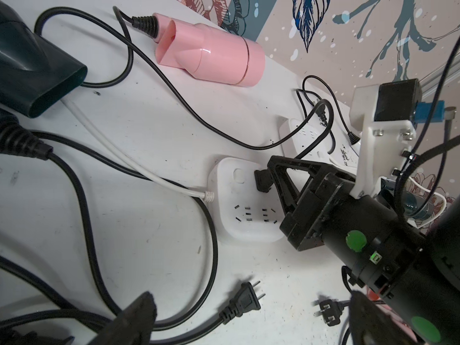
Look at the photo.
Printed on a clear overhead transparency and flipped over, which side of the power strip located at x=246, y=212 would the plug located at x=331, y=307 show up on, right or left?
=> left
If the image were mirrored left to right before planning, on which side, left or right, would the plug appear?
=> left
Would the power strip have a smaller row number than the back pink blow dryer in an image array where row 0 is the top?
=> no
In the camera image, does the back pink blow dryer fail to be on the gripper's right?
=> yes
